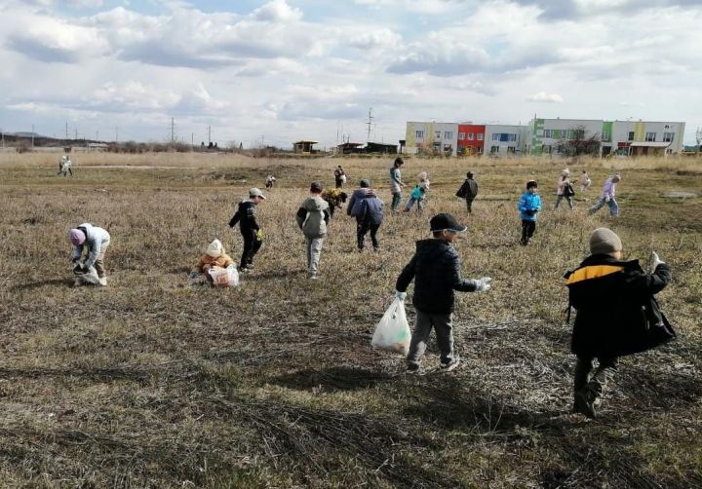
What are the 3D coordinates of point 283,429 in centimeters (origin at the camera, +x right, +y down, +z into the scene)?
(-51, 139, 427)

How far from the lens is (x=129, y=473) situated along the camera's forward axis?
12.1ft

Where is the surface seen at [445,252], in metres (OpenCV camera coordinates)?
(0.86, 0.08, 5.19)

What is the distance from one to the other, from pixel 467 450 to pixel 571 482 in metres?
0.70

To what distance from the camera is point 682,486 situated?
3633 mm

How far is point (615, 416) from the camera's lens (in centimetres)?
457

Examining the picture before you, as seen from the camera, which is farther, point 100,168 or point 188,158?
point 188,158

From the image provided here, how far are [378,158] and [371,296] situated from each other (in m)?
50.8

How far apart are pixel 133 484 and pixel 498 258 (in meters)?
8.27

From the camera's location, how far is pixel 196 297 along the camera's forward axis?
8.04 m

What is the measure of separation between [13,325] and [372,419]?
4822 millimetres

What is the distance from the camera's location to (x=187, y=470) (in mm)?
3732

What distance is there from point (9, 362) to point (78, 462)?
7.80 ft

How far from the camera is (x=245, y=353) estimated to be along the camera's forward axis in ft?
19.5

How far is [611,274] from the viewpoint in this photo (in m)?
4.19

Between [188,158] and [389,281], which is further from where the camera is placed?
[188,158]

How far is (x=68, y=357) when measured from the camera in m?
5.74

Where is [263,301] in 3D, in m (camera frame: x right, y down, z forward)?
(-1.22, 0.80, 7.94)

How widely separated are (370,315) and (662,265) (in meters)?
3.79

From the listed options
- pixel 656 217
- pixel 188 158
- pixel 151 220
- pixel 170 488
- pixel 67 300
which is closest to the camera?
pixel 170 488

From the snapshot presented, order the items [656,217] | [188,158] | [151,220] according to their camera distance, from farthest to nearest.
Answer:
[188,158] > [656,217] > [151,220]

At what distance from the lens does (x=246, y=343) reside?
628cm

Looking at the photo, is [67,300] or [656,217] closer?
[67,300]
